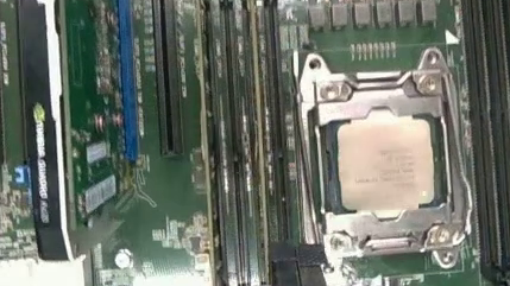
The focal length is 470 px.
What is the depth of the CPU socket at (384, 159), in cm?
21.6
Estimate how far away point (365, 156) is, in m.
0.21
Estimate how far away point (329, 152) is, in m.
0.21
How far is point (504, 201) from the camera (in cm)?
21.8
